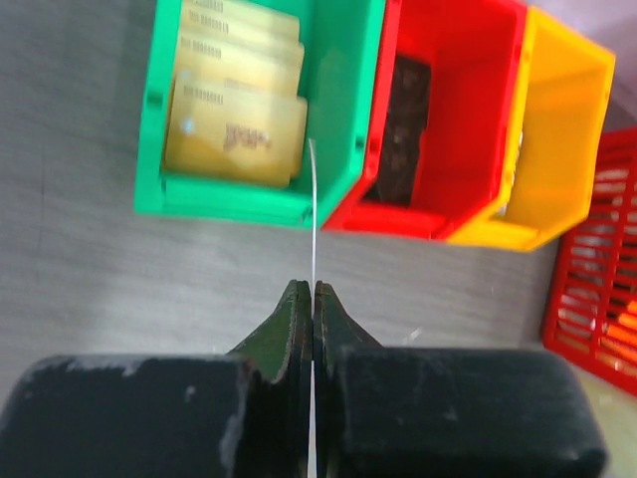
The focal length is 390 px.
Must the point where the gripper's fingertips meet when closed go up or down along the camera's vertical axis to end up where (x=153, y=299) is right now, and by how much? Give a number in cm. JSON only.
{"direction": "down", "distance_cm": 2.1}

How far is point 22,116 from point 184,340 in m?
0.169

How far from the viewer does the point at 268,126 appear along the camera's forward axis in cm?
26.9

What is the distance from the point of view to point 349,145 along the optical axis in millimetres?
229

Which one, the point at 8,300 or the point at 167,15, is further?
the point at 8,300

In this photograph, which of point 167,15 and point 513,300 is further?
point 513,300

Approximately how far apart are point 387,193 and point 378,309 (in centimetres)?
10.3

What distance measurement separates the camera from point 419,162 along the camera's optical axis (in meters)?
0.342

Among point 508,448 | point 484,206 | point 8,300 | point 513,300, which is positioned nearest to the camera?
point 508,448

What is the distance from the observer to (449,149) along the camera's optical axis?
0.320 m

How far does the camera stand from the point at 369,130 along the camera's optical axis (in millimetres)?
231

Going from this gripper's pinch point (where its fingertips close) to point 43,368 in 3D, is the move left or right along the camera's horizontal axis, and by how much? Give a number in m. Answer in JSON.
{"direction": "left", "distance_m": 0.021}

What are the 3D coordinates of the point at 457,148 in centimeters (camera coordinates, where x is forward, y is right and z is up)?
(31.3, 11.1, 7.4)

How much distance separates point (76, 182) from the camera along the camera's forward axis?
235mm

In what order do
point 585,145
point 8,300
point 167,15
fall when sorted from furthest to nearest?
point 585,145
point 8,300
point 167,15

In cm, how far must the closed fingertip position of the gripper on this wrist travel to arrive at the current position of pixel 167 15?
14.1

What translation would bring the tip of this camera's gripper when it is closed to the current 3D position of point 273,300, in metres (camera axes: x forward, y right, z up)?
(0.154, -0.033, -0.027)

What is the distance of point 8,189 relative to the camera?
22.0cm

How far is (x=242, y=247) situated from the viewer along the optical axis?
28.7 centimetres

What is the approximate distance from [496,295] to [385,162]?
0.206m

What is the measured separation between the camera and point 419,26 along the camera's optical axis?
1.009 feet

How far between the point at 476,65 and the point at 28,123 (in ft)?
1.011

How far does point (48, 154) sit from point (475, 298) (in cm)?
38.4

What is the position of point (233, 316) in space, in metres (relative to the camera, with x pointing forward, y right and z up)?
(0.290, -0.064, -0.056)

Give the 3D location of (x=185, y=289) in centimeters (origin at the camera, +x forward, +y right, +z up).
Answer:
(27.2, -9.3, -3.4)

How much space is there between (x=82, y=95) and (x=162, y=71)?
0.087m

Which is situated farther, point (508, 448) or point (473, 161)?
point (473, 161)
